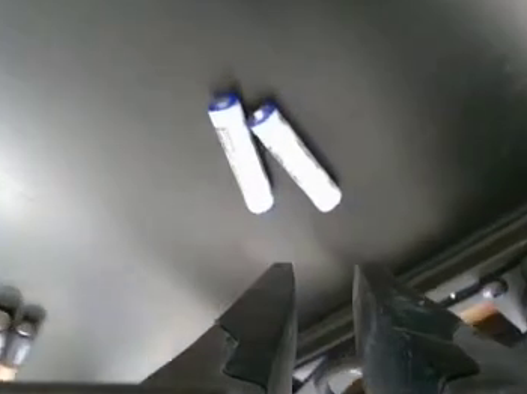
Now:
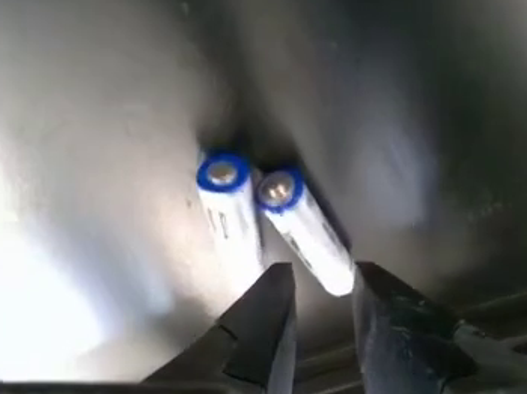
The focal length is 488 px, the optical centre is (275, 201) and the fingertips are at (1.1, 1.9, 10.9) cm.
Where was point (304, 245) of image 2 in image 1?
[290, 159]
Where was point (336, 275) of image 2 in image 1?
[320, 189]
